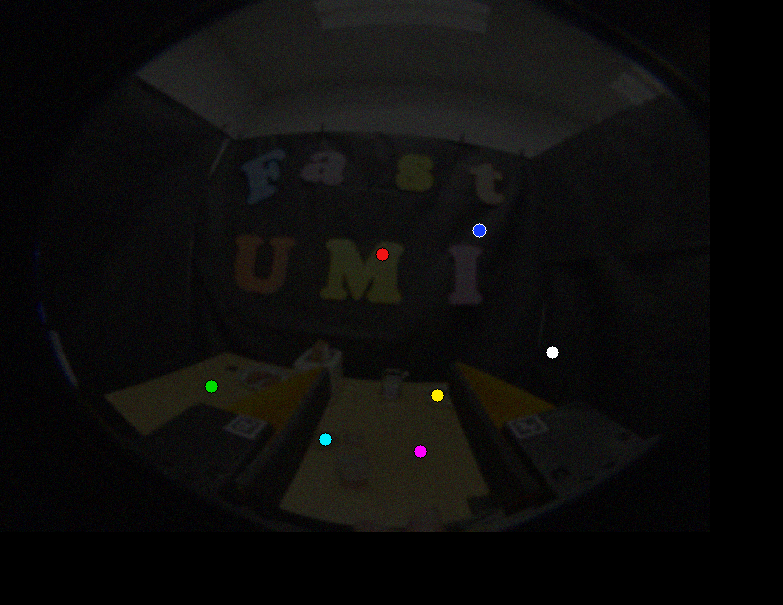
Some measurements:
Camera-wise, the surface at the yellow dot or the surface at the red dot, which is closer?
the surface at the yellow dot
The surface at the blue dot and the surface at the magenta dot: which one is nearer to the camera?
the surface at the magenta dot
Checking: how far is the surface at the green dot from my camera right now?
approximately 64.0cm
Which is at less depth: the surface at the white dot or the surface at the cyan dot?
the surface at the cyan dot
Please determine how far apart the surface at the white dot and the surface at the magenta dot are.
approximately 79.7cm
